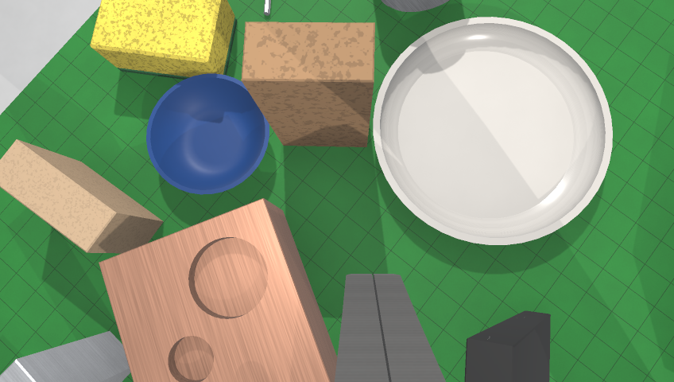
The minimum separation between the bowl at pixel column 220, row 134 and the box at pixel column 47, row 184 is 1.1in.
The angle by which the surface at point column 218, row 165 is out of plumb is 89°.
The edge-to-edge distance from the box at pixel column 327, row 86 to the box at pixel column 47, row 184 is 4.1in.
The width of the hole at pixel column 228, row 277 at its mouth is 1.8in.
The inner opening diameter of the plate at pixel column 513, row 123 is 6.1in.
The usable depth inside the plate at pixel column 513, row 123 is 0.6in.
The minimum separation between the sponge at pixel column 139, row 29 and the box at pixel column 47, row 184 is 3.0in.
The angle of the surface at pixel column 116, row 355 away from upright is 0°.
